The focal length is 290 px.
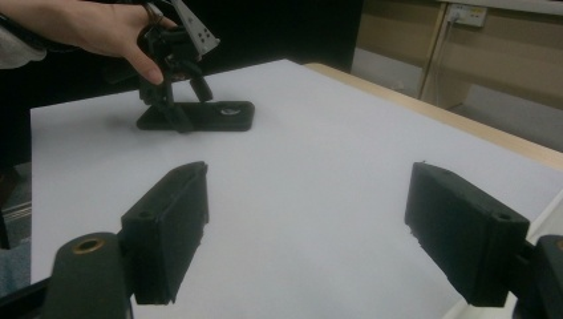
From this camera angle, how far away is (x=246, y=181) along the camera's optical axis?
314 mm

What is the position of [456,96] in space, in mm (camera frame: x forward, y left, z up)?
(1920, -1173, 435)

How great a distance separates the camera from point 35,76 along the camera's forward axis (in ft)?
2.194

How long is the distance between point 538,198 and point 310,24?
129.2cm

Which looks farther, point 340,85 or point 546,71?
point 546,71

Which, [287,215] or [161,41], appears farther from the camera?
[161,41]

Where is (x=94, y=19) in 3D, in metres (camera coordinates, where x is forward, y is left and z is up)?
(0.315, 0.205, 0.156)

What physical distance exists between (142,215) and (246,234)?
0.642 feet

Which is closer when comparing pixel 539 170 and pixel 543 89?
pixel 539 170

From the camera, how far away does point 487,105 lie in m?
1.984

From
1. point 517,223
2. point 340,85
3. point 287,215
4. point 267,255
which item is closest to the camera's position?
point 517,223

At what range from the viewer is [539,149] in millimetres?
404

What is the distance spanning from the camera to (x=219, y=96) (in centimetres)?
49.5

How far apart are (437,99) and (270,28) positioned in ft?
3.792

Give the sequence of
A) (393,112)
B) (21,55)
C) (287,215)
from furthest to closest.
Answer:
(393,112) → (21,55) → (287,215)

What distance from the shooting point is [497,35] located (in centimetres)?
134.4

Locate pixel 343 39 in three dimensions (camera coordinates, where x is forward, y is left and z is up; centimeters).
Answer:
(147.5, -31.9, 62.6)

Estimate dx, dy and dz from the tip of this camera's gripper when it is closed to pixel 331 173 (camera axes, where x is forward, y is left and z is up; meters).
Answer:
(0.215, -0.048, -0.006)

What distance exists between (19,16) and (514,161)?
57.9 cm

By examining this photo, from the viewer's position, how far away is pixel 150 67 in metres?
0.332

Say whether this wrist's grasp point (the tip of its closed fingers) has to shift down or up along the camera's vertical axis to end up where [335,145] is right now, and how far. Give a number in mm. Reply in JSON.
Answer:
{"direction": "up", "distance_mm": 29}

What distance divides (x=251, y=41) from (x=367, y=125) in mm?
1019

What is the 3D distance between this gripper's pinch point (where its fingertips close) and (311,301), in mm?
130

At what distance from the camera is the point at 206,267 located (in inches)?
8.90

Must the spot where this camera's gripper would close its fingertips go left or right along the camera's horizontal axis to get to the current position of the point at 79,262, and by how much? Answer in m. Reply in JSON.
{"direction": "left", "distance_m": 0.049}

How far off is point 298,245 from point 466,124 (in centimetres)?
38.8

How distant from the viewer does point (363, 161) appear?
0.346 m
